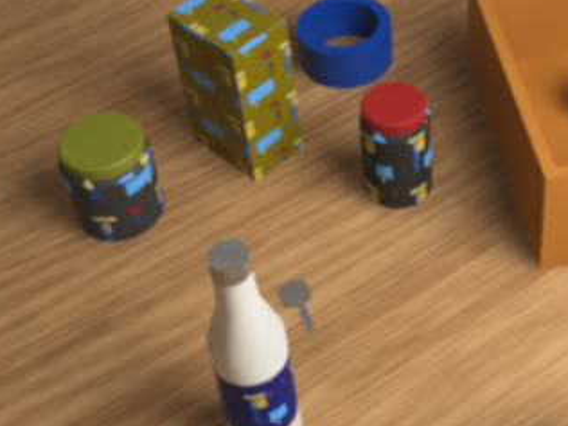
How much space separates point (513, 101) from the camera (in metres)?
1.119

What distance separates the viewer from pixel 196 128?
1.272 m

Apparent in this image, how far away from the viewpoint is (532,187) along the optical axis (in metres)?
1.094

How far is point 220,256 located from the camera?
0.869 m

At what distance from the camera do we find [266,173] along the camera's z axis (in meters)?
1.246

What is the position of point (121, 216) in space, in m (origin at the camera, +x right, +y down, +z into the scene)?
(-0.154, 0.003, 1.175)

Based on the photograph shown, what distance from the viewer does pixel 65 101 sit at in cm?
135.8

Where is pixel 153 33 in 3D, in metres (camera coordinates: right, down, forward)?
(-0.149, -0.206, 1.424)

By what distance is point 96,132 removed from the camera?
1.168m

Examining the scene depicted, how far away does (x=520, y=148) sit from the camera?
112.1 cm
